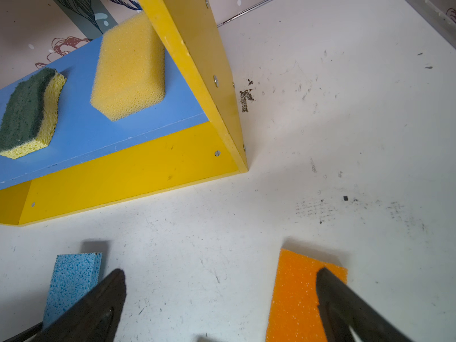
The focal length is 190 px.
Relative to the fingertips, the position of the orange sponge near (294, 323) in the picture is lower.
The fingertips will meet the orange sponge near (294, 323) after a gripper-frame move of 0.08 meters to the right, 0.13 meters down and 0.05 meters forward.
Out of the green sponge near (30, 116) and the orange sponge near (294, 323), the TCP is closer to the orange sponge.
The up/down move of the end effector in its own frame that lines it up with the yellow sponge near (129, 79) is 0.08 meters up.
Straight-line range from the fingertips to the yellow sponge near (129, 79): 0.18 meters.
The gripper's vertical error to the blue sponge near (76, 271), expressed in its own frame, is 0.17 meters down.
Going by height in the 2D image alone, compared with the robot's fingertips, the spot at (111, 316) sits lower.
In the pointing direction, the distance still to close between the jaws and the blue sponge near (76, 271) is 0.13 meters.
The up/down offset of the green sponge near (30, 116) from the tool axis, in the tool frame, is 0.04 meters up.
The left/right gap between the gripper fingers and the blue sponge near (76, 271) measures 0.22 meters to the left.
